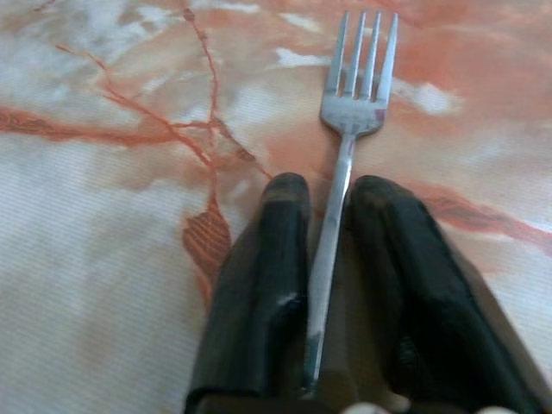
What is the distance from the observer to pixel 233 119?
0.125m

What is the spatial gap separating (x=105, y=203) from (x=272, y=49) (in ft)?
0.299

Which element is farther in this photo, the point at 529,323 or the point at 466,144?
the point at 466,144

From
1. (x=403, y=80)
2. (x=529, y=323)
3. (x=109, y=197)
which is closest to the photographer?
(x=529, y=323)

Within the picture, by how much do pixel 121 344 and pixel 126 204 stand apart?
4.1 centimetres

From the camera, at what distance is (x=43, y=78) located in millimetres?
145

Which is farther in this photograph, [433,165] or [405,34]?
[405,34]

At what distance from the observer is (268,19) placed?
16.0cm

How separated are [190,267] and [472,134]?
0.322ft

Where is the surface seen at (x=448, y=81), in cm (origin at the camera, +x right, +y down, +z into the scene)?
(6.4, -4.5, 13.0)

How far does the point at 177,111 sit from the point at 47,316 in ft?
0.254

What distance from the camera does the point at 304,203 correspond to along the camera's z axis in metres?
0.098

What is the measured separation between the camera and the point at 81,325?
0.279ft

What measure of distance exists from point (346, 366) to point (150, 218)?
2.59 inches

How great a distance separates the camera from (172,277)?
0.299ft

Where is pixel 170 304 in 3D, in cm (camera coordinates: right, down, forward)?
(-2.6, 2.5, 8.7)

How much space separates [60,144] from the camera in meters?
0.122

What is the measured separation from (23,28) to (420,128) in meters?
0.186

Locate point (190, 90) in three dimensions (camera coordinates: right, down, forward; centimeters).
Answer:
(-3.3, -4.4, 13.6)

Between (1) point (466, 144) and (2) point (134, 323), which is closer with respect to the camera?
(2) point (134, 323)

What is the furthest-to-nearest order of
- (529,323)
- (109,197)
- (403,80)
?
(403,80), (109,197), (529,323)

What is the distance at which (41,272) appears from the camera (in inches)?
3.70

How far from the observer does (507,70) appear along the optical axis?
132 millimetres
